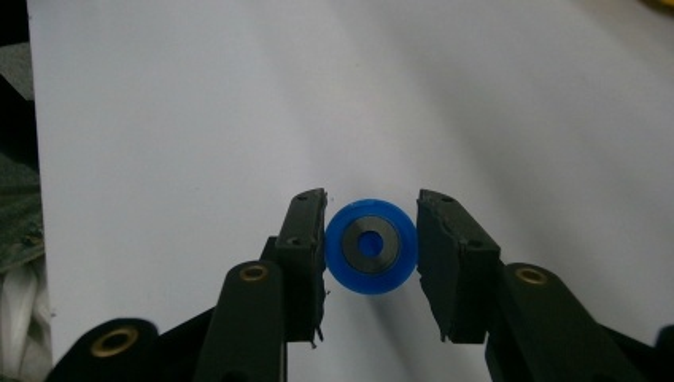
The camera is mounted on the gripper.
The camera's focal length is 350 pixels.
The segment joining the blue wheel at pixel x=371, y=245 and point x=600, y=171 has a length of 4 in.
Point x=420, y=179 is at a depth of 6 in.
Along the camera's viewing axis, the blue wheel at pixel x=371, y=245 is 3 in out.
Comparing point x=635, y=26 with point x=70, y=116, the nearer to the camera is point x=635, y=26.
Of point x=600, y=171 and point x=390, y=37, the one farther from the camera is point x=390, y=37.
